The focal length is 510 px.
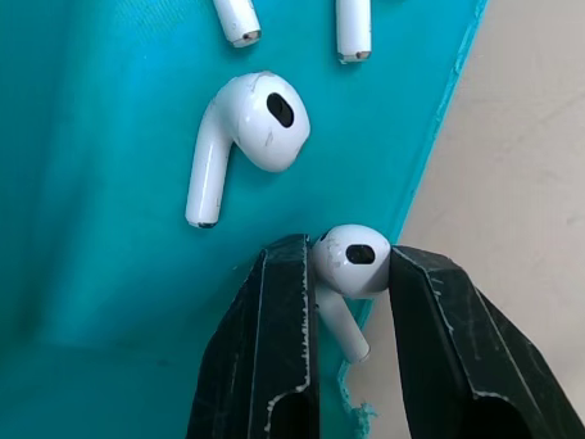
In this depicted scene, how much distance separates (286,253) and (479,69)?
0.05 m

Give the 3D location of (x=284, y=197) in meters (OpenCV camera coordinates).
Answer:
(-0.002, -0.004, 0.102)

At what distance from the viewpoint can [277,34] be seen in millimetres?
92

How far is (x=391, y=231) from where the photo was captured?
0.357ft

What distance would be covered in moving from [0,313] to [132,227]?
27mm

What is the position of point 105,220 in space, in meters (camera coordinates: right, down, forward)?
(-0.036, 0.000, 0.098)

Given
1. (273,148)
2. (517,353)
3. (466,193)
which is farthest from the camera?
(466,193)

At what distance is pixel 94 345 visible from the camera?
4.17 inches

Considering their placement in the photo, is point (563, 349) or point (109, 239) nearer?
point (109, 239)

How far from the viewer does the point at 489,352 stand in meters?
0.07

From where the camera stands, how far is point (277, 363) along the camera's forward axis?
2.45 inches

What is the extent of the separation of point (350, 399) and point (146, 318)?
0.05 m

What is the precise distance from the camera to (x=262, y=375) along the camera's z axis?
2.41 inches

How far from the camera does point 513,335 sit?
0.07 metres

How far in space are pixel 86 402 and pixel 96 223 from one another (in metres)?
0.03

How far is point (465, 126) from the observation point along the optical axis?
104 mm

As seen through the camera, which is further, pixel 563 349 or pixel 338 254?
pixel 563 349

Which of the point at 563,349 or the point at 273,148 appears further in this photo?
the point at 563,349

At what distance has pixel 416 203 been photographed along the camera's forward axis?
10.7 centimetres

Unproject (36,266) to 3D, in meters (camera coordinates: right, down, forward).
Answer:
(-0.048, 0.009, 0.096)

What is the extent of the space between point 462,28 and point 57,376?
10.1cm

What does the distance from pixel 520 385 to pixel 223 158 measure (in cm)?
6.1

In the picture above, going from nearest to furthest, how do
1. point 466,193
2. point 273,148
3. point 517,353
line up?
point 517,353, point 273,148, point 466,193
